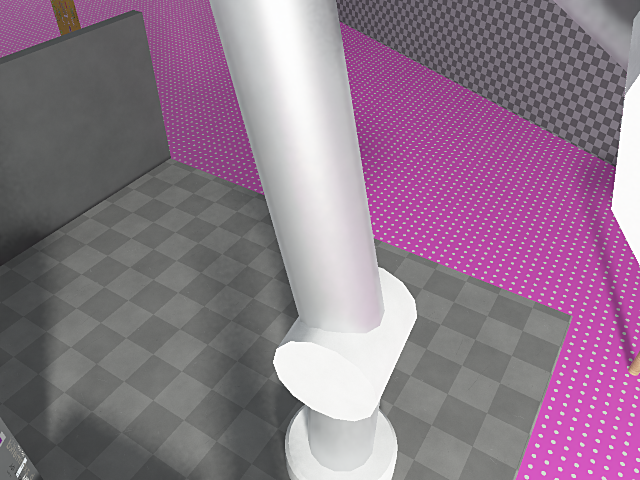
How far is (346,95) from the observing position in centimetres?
31.2

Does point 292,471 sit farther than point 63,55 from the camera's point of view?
No

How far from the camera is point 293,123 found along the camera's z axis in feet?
0.980

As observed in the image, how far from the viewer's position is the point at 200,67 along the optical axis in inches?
121.79

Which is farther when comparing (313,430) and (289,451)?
(289,451)

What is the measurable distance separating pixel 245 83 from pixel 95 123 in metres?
0.650

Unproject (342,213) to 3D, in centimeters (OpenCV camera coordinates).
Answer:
(1.4, -1.7, 33.7)

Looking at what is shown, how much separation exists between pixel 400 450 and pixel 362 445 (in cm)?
9.6

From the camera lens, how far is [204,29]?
3.560 metres

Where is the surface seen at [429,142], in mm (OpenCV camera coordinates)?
(504, -449, 2477)

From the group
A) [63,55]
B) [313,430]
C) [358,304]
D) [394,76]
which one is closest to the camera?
[358,304]

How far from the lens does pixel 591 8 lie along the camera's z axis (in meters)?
0.112

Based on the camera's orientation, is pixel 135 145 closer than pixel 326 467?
No

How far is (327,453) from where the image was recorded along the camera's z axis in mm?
506

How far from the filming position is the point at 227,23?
27.7 centimetres

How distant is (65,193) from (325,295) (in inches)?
25.17

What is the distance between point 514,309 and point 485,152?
5.964ft

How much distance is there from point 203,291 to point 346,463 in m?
0.335

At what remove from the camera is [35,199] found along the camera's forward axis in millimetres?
810

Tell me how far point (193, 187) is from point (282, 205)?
63.9 centimetres

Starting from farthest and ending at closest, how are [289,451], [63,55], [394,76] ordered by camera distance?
[394,76] > [63,55] > [289,451]

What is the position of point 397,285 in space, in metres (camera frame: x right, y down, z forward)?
(0.063, 0.037, 0.439)

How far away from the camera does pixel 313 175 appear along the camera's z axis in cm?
31.7
